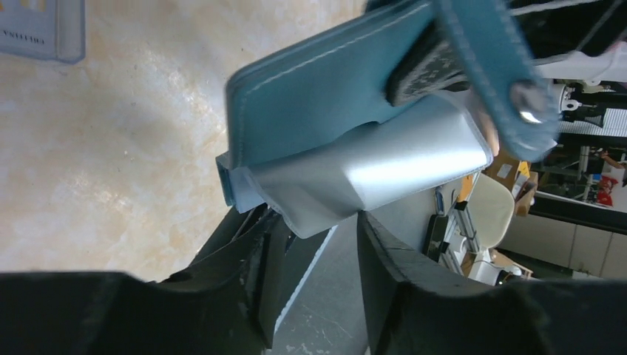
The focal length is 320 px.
the point at column 132, row 106 depth value = 24.9 cm
more distant of the point at column 291, row 268 / the point at column 22, row 236 = the point at column 291, row 268
further back: the point at column 371, row 131 or the point at column 514, row 42 = the point at column 371, row 131
viewer distance to the point at column 450, row 75 = 11.1 cm
the point at column 470, row 191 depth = 83.2 cm
the point at column 514, row 42 / the point at column 450, row 75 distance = 4.6 cm
the point at column 371, row 131 to the point at column 132, row 106 straight line = 21.0 cm
